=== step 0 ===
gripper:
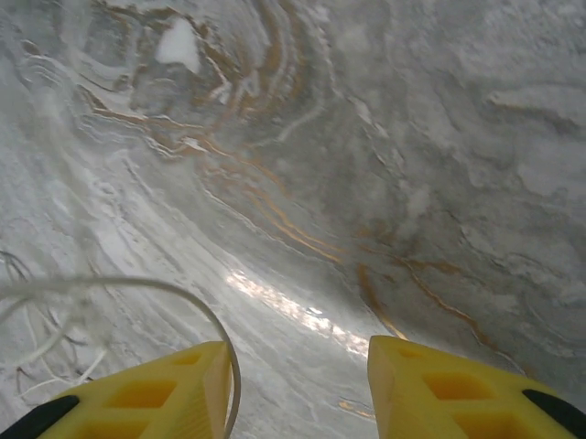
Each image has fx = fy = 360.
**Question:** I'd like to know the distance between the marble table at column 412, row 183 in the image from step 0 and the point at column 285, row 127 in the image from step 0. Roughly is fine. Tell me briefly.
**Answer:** I get 4 cm.

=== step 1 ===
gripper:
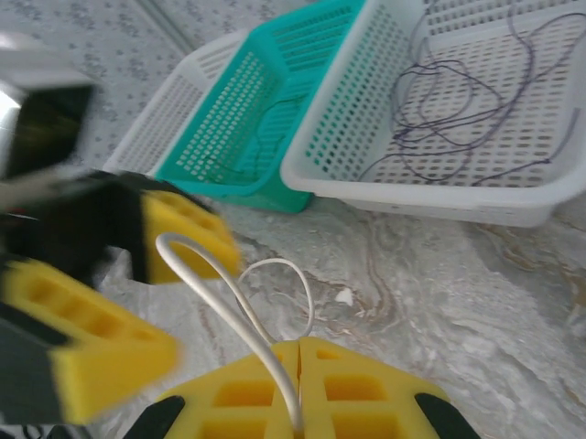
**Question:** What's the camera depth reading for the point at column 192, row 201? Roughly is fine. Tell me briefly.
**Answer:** Depth: 21 cm.

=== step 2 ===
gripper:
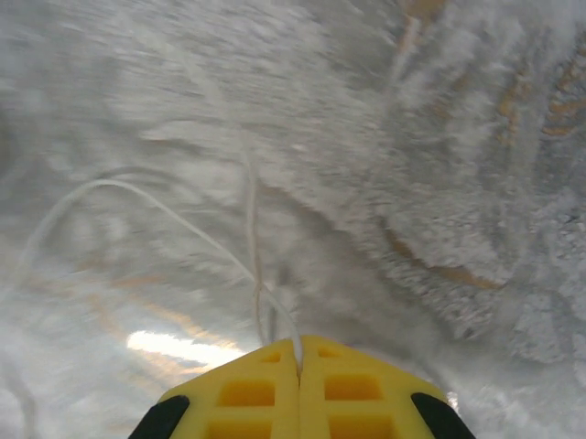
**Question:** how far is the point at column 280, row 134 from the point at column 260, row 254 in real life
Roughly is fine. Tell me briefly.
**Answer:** Straight line: 4 cm.

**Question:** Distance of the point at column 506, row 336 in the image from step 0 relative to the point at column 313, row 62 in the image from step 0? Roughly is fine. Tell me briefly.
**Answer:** The distance is about 10 cm.

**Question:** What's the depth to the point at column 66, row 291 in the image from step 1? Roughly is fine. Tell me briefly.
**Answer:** Roughly 13 cm.

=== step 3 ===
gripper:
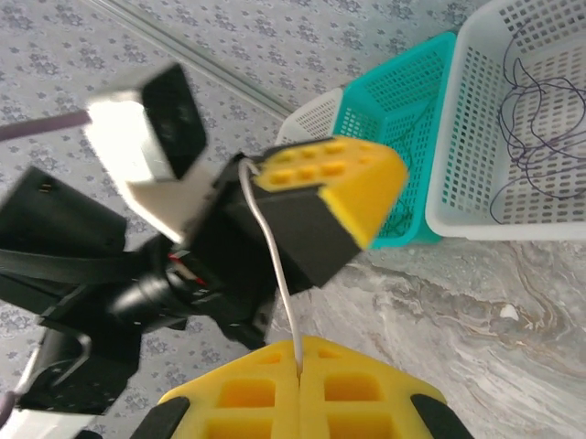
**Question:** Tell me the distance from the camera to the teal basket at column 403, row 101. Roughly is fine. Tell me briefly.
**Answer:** Maybe 70 cm.

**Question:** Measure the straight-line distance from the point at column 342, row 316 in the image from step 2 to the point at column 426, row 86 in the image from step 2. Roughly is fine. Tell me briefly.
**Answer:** About 7 cm, straight-line.

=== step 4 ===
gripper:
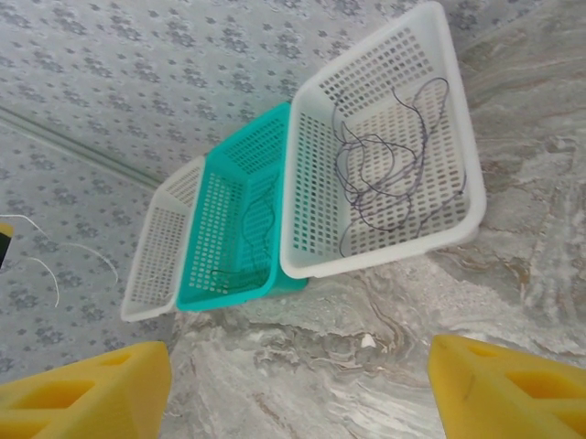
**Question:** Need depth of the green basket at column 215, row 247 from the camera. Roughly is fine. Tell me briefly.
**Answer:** 71 cm from the camera.

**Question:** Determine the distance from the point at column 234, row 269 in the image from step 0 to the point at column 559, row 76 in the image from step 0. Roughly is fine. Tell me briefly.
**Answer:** 11 cm or so.

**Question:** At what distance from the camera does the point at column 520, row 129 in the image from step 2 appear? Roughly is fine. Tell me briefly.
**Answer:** That's 10 cm.

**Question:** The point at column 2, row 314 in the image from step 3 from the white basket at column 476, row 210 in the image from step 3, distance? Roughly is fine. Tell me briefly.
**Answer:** Approximately 77 cm.

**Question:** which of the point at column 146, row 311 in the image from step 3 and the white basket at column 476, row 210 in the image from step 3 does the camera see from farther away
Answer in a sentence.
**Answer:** It's the white basket at column 476, row 210 in the image from step 3.

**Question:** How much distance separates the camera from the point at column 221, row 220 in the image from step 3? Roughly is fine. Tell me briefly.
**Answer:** About 16 cm.

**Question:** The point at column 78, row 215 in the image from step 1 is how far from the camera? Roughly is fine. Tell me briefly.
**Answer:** Around 17 cm.

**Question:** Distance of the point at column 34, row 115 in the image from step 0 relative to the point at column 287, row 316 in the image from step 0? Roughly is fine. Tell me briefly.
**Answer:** Best guess: 16 cm.

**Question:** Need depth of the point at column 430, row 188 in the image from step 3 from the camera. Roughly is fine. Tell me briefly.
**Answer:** Depth: 47 cm.

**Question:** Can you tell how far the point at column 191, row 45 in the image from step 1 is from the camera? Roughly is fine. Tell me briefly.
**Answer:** About 81 cm from the camera.

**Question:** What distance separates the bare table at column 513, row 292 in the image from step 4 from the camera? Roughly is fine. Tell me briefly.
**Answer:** 37 cm from the camera.

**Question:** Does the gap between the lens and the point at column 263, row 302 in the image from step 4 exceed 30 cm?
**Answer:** Yes.

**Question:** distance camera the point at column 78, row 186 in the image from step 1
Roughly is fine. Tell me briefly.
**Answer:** Around 18 cm.

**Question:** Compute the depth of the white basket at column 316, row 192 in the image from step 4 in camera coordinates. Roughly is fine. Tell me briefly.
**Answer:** Looks like 56 cm.

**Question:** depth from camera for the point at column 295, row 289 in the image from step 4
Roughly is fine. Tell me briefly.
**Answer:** It's about 56 cm away.

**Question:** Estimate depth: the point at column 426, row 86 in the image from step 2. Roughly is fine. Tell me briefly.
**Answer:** Its depth is about 10 cm.

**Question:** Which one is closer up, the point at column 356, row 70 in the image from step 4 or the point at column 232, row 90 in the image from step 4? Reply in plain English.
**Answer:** Should be the point at column 356, row 70 in the image from step 4.

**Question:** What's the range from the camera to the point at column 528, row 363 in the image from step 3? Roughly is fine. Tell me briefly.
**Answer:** 40 cm or so.

